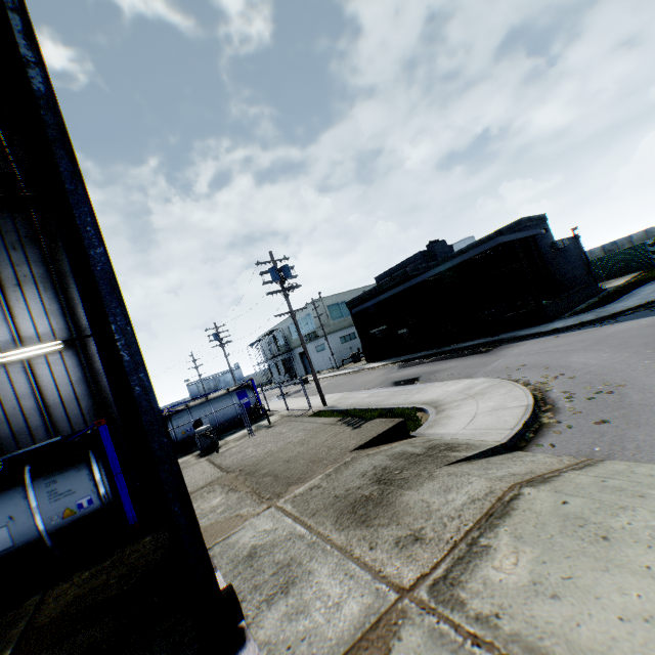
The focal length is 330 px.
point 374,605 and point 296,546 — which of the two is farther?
point 296,546

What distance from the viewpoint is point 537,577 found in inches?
124

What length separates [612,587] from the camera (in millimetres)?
2811

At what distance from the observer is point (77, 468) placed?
28.0 feet

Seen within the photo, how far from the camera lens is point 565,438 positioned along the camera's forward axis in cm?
679

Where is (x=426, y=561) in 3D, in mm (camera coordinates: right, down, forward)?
(1168, 2766, 3873)

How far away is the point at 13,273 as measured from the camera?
10.6 metres

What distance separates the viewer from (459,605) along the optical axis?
3.17 m

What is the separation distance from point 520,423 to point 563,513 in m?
4.35

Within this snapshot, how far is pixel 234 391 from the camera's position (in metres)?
25.0

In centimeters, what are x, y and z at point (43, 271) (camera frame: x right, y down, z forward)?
(-957, -188, 1103)

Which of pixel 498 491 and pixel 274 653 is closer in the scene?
pixel 274 653

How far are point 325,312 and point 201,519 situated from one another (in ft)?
127

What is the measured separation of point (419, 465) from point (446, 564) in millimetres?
2749

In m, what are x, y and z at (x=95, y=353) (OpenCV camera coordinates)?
(-8.35, 0.94, 11.80)

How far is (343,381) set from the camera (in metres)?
30.1

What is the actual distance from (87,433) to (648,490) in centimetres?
1146

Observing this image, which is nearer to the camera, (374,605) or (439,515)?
(374,605)

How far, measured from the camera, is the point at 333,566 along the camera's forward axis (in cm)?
438

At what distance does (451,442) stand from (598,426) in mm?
2931

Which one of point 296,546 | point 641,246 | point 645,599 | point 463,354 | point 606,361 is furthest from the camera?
point 641,246

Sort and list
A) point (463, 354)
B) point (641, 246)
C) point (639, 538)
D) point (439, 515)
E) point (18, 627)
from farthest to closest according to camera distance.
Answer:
1. point (641, 246)
2. point (463, 354)
3. point (18, 627)
4. point (439, 515)
5. point (639, 538)

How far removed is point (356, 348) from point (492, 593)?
145ft
